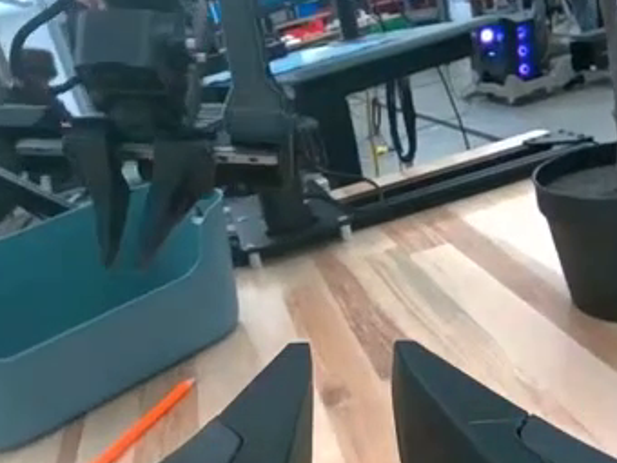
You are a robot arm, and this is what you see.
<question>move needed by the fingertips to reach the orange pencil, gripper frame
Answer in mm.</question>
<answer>left by 102 mm, down by 201 mm, forward by 296 mm</answer>
